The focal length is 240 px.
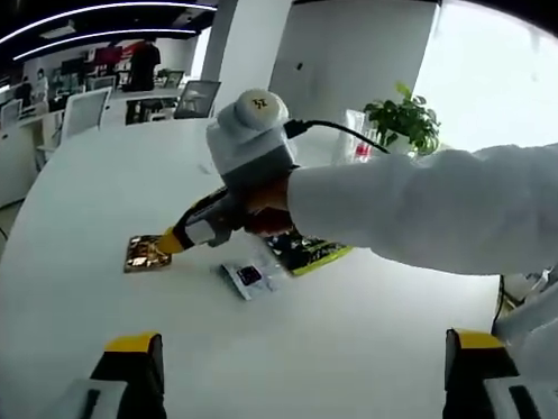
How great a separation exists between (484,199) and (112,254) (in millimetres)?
382

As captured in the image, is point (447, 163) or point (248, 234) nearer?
point (447, 163)

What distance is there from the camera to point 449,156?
5.41 inches

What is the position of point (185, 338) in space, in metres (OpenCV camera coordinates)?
(-0.090, 0.116, 0.184)

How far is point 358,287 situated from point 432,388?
16.0cm

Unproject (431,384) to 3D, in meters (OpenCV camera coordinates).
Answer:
(0.153, 0.181, 0.155)

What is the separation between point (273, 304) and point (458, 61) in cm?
282.0

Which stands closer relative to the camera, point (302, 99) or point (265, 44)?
point (265, 44)

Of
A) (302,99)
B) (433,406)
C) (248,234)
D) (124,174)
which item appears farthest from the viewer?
(302,99)

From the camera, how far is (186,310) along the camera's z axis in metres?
0.211

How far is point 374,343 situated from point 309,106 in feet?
11.056

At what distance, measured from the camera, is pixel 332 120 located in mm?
2914

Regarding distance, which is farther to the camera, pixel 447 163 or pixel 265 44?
pixel 265 44

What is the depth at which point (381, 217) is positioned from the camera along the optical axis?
0.520ft

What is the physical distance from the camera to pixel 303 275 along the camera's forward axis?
28.2cm

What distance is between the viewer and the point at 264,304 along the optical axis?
23.5 cm

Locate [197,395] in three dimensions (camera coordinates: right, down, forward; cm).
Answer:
(-7.2, 14.6, 13.8)

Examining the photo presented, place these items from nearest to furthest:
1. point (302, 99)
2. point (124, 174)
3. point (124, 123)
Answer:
point (124, 174) < point (124, 123) < point (302, 99)

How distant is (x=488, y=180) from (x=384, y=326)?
0.633 ft

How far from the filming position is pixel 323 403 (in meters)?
0.147

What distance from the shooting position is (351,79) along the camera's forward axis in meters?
2.557

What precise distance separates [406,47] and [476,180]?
286.2cm

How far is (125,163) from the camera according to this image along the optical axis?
18.79 inches
